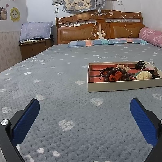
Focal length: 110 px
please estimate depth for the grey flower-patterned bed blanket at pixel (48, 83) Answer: 46 centimetres
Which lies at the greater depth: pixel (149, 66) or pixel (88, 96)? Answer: Pixel (149, 66)
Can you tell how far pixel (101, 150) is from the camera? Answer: 17 centimetres
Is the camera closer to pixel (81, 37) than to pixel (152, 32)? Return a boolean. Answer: False
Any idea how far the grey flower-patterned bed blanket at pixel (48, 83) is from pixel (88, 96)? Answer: 19 centimetres
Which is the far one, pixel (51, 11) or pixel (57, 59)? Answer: Pixel (51, 11)
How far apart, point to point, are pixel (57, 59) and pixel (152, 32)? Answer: 157 centimetres
